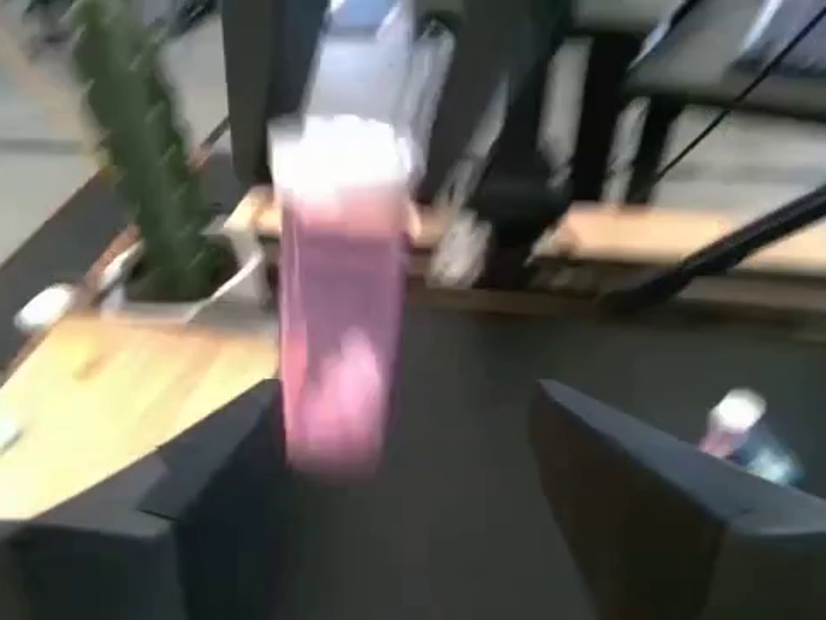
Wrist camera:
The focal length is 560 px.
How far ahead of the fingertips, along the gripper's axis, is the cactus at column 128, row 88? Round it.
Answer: 31 cm along the approach axis.
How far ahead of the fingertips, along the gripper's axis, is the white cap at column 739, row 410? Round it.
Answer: 28 cm along the approach axis.
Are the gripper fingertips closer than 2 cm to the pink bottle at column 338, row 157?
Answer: No.
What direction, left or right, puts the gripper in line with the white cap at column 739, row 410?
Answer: Right, judging by the image.
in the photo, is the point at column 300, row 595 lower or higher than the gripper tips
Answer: In the photo, the point at column 300, row 595 appears lower than the gripper tips.
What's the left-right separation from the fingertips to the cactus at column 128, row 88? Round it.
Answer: 17 cm left, roughly.
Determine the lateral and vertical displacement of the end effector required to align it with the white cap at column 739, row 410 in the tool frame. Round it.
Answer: Move 29 cm right and 16 cm down.
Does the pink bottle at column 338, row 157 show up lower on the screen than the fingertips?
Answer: No.
